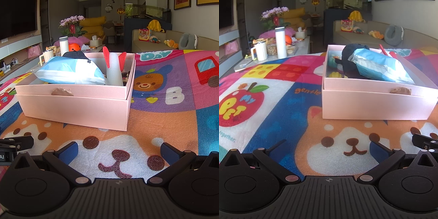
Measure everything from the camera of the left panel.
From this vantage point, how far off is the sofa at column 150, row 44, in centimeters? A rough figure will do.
148 cm
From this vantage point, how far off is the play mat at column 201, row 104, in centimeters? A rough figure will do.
16 cm
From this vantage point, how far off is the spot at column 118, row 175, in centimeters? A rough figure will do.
12 cm
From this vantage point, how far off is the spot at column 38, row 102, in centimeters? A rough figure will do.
17 cm
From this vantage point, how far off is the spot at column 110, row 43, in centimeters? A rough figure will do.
388 cm
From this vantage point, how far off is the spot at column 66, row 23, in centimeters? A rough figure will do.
130 cm
